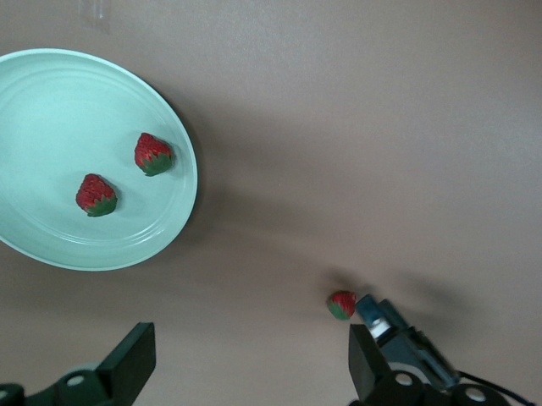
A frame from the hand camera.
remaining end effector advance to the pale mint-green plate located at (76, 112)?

13.0 cm or so.

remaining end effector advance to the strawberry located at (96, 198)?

12.8 cm or so.

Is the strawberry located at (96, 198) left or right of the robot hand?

Should be left.

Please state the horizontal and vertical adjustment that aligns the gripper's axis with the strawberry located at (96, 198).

Move 14.5 cm to the left and 5.9 cm up.

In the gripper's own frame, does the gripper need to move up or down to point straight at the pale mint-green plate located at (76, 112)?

It's up in the gripper's frame.

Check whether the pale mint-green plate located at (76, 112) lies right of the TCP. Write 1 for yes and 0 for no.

0

